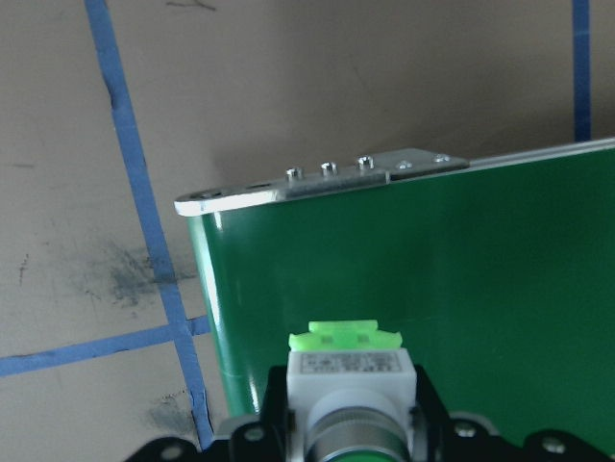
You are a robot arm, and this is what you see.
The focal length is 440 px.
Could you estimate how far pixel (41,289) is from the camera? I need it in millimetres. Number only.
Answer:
237
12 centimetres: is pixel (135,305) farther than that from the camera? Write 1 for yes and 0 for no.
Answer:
1
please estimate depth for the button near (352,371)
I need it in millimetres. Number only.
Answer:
127
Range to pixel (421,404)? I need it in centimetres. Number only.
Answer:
12.8
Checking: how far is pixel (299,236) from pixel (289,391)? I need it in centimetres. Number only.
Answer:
6.5
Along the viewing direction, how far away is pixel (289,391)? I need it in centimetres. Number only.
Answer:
12.7
